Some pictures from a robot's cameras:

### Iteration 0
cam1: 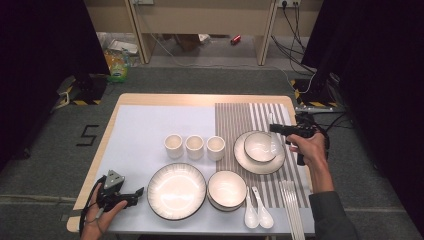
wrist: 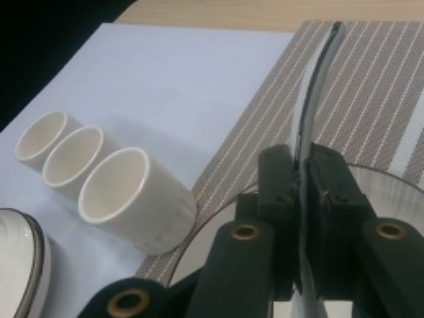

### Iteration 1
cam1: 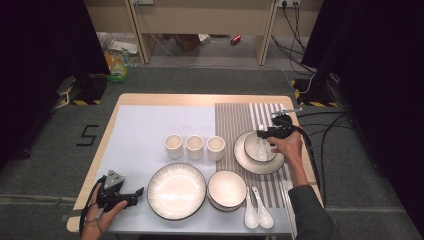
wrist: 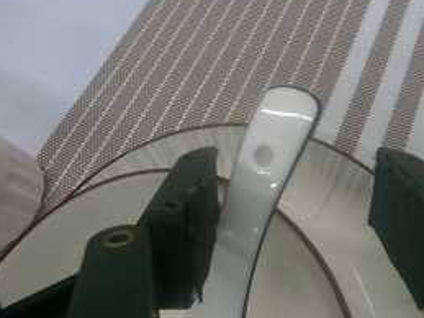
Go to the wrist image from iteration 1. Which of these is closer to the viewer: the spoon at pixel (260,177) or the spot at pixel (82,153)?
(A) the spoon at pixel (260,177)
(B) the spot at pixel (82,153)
(A)
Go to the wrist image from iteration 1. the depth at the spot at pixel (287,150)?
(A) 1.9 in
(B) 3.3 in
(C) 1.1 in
(B)
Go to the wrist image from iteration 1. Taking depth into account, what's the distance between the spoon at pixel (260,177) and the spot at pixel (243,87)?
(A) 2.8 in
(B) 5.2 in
(B)
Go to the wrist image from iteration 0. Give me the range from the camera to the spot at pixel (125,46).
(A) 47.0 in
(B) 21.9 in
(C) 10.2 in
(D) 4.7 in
(B)
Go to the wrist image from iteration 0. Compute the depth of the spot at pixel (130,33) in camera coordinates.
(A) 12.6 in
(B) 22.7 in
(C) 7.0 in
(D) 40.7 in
(B)
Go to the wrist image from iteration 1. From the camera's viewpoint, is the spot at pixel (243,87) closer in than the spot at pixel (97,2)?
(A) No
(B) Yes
(B)
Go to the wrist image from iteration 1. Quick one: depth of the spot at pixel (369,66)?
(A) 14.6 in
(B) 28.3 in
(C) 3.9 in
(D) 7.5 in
(D)
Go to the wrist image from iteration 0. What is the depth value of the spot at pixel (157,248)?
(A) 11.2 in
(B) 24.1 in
(A)
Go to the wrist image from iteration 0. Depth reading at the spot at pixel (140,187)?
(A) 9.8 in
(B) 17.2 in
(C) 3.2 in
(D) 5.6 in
(A)
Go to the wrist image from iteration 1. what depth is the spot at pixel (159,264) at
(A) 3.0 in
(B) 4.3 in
(A)
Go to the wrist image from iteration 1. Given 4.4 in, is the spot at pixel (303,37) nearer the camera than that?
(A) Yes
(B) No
(B)
